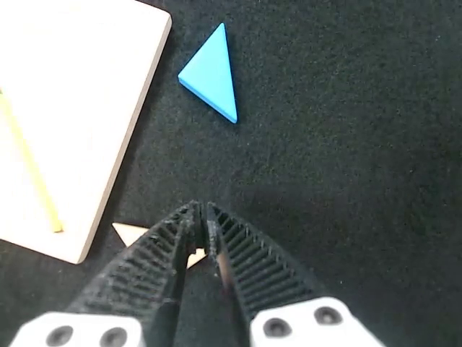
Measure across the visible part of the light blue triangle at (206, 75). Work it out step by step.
Real size ≈ 2.4 cm
Endpoints: (178, 80), (231, 72)
Size in the image = √((231 − 178)² + (80 − 72)²) = 54 px
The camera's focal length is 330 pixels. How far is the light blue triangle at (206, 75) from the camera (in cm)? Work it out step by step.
Distance = focal length × real size / size in the image = 330 × 2.4 / 54 = 14.7 cm
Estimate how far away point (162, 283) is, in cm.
9.0
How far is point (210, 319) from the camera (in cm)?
14.8
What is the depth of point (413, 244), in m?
0.157
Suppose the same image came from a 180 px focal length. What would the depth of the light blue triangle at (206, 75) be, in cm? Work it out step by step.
Distance = focal length × real size / size in the image = 180 × 2.4 / 54 = 8.0 cm
